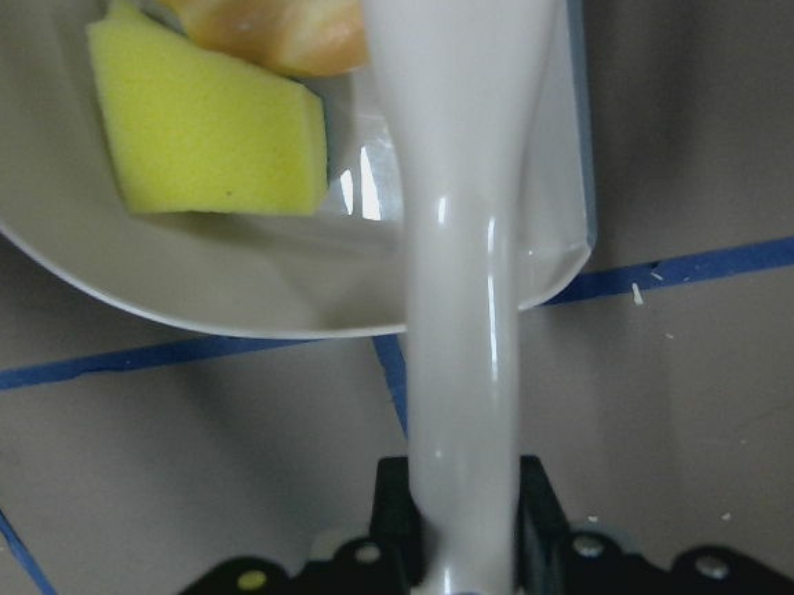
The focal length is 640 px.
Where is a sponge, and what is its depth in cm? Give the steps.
Pixel: (210, 132)
Endpoints: (101, 105), (322, 107)
Size in the image = √((322 - 101)² + (107 - 105)²) = 221 px
Actual size ≈ 6.2 cm
Distance from the camera = focal length × actual size / size in the image = 640 × 6.2 / 221 = 18.0 cm
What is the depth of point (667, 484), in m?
0.244
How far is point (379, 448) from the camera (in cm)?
26.3
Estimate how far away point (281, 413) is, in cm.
26.5
